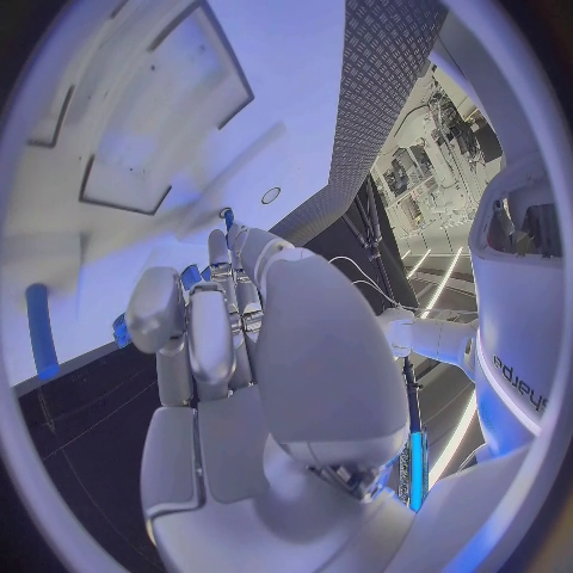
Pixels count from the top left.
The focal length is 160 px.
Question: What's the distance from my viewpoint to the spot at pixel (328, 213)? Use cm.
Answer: roughly 42.1 cm

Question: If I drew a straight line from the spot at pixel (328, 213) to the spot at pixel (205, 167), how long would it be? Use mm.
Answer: roughly 400 mm

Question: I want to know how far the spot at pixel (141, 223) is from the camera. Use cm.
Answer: roughly 7.9 cm

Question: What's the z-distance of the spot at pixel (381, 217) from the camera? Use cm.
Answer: roughly 118.0 cm

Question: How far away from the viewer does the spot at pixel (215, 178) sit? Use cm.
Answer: roughly 9.2 cm

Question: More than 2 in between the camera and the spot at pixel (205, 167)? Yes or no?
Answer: yes

